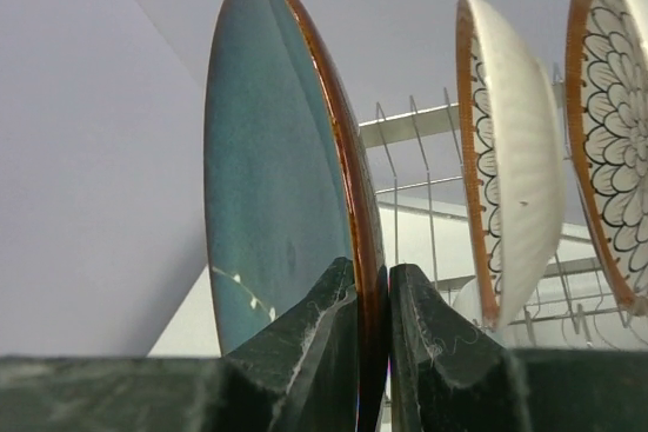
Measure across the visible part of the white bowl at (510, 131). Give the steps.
Real size: about 14.7 cm
Opposite edges: (503, 17), (523, 305)
Size in the image = sqrt((523 - 503)^2 + (305 - 17)^2) = 289 px
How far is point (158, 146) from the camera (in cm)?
82.6
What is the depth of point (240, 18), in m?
0.21
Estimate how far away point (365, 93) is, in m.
0.72
